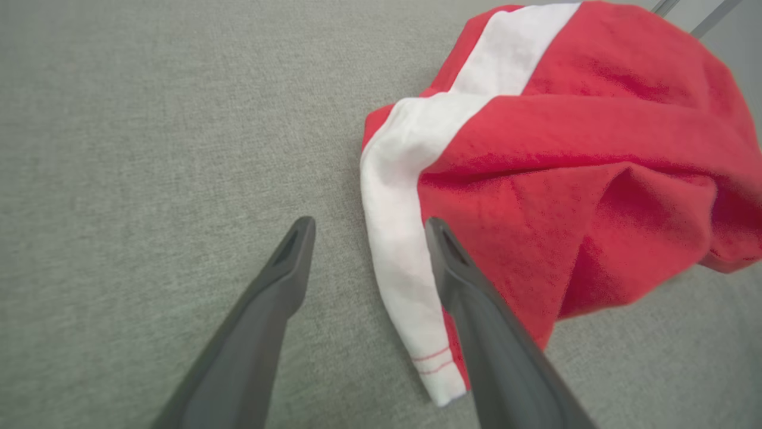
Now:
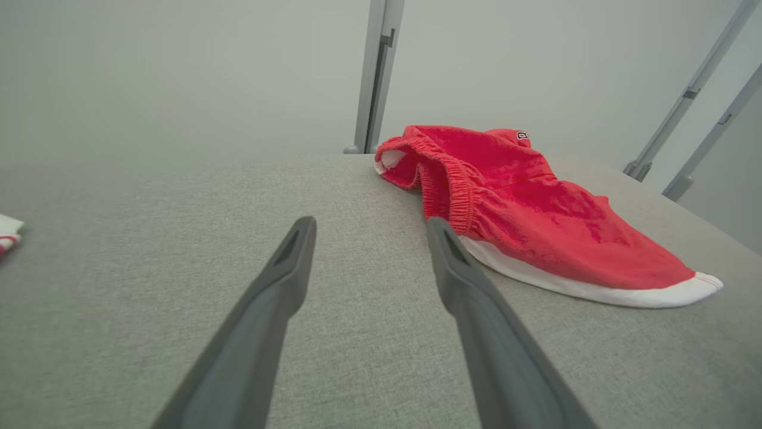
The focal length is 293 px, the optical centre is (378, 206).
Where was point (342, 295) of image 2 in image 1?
[214, 217]
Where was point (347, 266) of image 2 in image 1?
[229, 165]
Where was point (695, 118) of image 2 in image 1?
out of view
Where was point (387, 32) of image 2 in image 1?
out of view
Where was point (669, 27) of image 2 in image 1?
out of view
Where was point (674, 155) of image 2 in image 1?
[681, 22]
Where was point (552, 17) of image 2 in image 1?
out of view
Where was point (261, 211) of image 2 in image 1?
[86, 72]
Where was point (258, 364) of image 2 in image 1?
on the gripper
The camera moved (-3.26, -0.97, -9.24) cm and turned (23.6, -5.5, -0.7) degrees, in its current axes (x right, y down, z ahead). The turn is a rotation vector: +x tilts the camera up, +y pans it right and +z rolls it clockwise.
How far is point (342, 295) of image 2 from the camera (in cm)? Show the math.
Same point in image 1: (214, 217)
Lens distortion: small
With the camera's turn undone = (214, 217) rotated by (-23.6, 5.5, 0.7) degrees = (234, 341)
Shift in x = 234 - 342 = -108 px
Pixels from centre = 234 - 378 = -144 px
Depth = (focal length · move right - pixels from centre · move ahead) / shift = (293 · (-3.26) - (-144) · (-9.24)) / (-108) = (-955.18 - 1330.56) / (-108) = -2285.74 / (-108) = 21.2 cm
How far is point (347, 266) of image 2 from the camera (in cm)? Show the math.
Same point in image 1: (229, 165)
Lens distortion: small
With the camera's turn undone = (229, 165) rotated by (-23.6, 5.5, 0.7) degrees = (259, 286)
Shift in x = 259 - 347 = -88 px
Pixels from centre = 259 - 378 = -119 px
Depth = (focal length · move right - pixels from centre · move ahead) / shift = (293 · (-3.26) - (-119) · (-9.24)) / (-88) = (-955.18 - 1099.56) / (-88) = -2054.74 / (-88) = 23.3 cm
